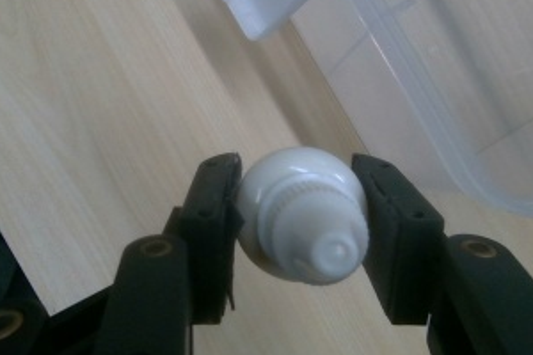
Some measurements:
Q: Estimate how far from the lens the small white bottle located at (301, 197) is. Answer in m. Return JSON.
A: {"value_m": 0.077}
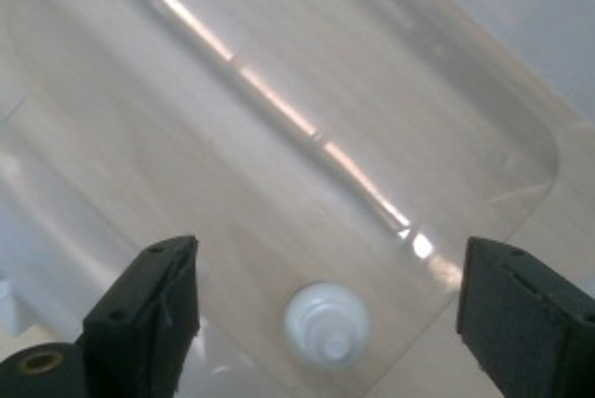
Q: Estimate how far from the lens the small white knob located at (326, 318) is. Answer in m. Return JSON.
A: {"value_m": 0.215}
